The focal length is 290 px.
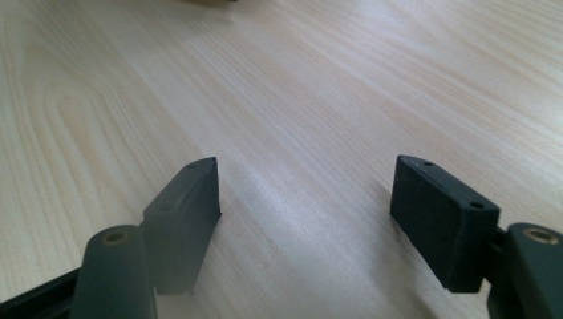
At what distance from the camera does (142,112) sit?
0.442ft

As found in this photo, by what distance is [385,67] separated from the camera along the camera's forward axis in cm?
14.6

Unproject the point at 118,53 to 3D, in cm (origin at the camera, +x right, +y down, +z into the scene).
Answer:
(-8.8, -5.7, 15.6)

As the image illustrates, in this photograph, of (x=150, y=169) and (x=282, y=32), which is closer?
(x=150, y=169)

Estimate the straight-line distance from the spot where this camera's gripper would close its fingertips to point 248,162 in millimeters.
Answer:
24

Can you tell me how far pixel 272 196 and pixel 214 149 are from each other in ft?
0.109

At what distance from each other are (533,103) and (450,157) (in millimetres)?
54

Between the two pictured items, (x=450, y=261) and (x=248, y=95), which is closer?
(x=450, y=261)

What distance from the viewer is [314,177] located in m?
0.115

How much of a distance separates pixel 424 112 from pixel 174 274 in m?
0.120

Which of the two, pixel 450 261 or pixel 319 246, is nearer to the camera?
pixel 450 261

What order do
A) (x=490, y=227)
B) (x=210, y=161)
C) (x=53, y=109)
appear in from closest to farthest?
(x=490, y=227) → (x=210, y=161) → (x=53, y=109)

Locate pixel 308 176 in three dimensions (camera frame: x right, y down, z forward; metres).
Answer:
(0.011, 0.007, 0.116)

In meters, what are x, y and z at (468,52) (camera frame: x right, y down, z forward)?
(0.098, -0.056, 0.149)

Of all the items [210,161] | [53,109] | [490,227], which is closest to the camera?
[490,227]

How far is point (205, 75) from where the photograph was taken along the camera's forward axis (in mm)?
146

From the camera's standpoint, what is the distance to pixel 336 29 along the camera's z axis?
0.530 feet

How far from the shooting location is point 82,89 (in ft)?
0.470

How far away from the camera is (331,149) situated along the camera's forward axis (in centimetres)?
12.2

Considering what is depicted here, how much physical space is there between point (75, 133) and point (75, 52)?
2.32 inches

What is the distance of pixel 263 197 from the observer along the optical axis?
0.111 meters

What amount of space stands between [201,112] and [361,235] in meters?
0.088

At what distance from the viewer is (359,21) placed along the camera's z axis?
6.48 inches

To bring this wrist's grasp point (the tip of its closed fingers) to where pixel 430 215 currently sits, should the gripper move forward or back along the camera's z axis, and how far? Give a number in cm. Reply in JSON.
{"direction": "back", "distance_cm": 3.8}

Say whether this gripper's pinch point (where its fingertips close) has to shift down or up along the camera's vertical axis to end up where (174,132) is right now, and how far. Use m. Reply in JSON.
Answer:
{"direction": "up", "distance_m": 0.019}

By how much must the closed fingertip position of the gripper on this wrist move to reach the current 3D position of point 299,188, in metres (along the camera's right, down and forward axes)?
(-0.002, 0.005, 0.001)

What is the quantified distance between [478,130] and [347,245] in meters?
0.079
